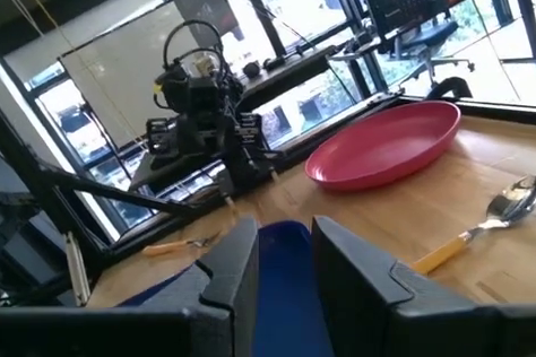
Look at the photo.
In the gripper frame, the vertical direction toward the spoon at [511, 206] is down.
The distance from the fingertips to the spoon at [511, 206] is 33 cm.
